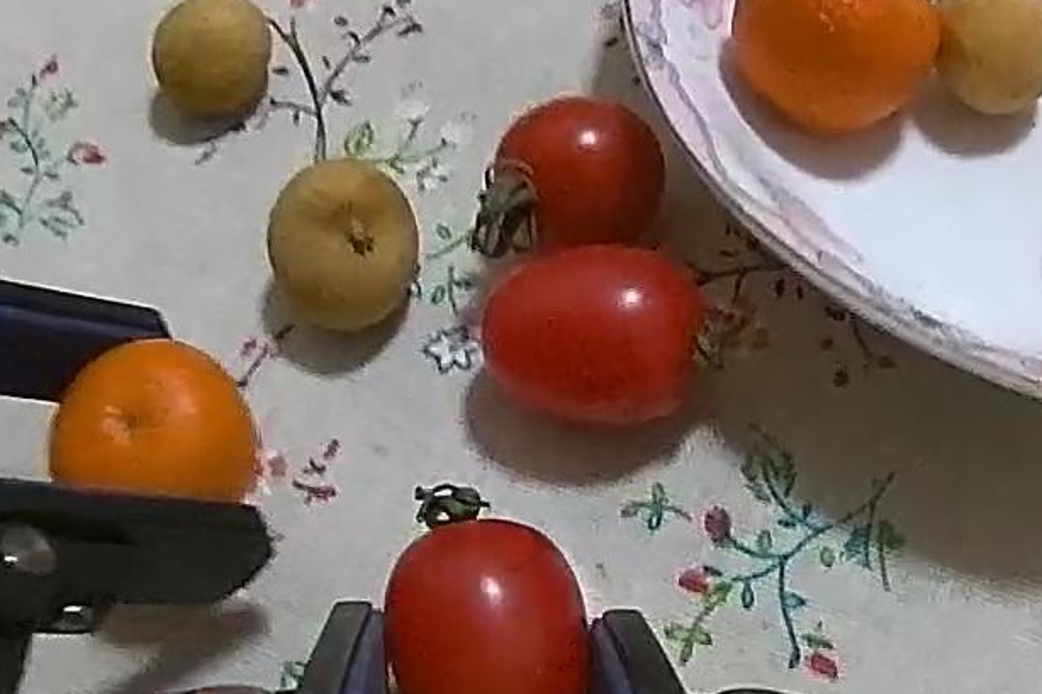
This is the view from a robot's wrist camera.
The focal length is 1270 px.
<question>For the tan fruit seen at <340, 219> and the red cherry tomato seen at <481, 603> to be equally far from the camera by moving only the tan fruit seen at <340, 219>, should the tan fruit seen at <340, 219> go away from the camera or toward the camera?</question>
<answer>Toward the camera.</answer>
<question>If this picture were rotated 180 degrees, would the red cherry tomato seen at <481, 603> end up to the left or right of the orange seen at <829, 12>?</question>
<answer>Right.</answer>
<question>To approach the tan fruit seen at <340, 219> from the side away from the orange seen at <829, 12>, do I come in from the left or right, in the camera view?</question>
<answer>Left.</answer>
<question>If the gripper ignored the item closer to the image's bottom edge, which of the red cherry tomato seen at <481, 603> or the tan fruit seen at <340, 219> would it pick?</question>
<answer>The tan fruit.</answer>
